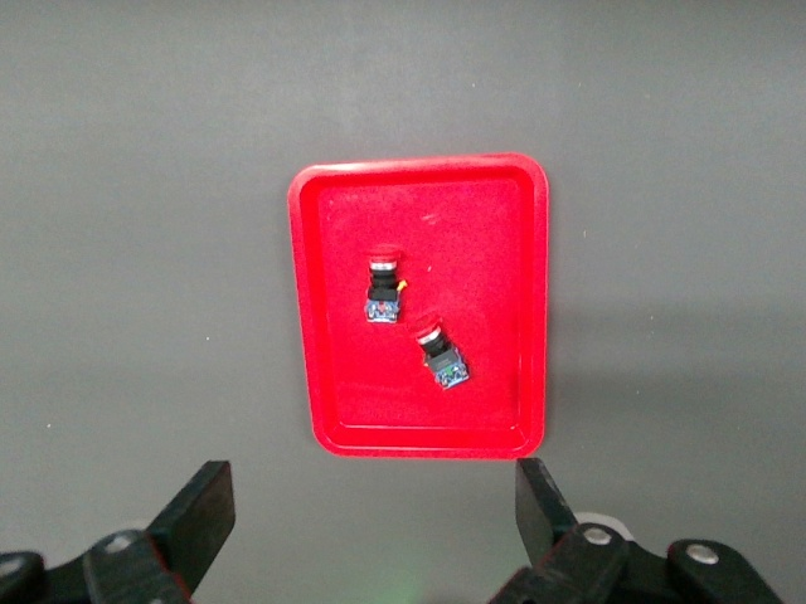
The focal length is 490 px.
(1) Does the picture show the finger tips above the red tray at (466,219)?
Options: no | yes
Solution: no
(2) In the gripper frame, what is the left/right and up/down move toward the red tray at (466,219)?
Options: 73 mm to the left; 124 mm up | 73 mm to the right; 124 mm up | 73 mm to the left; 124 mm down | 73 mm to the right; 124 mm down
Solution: 73 mm to the right; 124 mm up
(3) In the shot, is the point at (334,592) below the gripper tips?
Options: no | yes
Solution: yes
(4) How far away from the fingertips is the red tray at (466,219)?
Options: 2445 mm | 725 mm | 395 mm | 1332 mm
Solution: 395 mm
